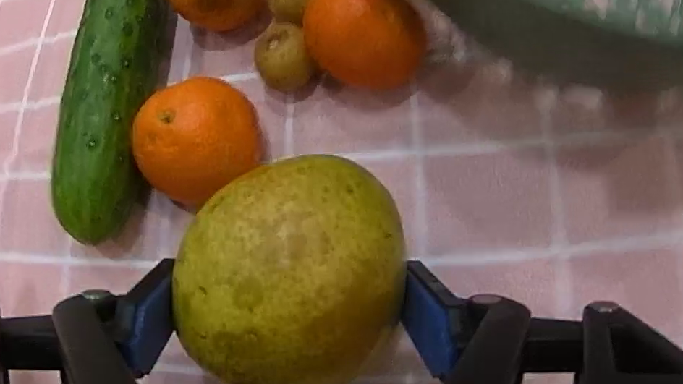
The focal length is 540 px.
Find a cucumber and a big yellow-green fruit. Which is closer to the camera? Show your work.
Cucumber: pixel (112, 77), depth ≈ 20.0 cm
Big yellow-green fruit: pixel (289, 279), depth ≈ 10.6 cm
Comparison: 10.6 < 20.0
Closer: big yellow-green fruit
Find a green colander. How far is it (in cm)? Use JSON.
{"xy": [553, 33], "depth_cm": 12.1}
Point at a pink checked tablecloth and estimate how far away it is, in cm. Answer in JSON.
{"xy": [553, 207], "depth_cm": 16.9}
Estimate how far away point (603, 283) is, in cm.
15.4
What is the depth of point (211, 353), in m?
0.11
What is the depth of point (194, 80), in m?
0.19
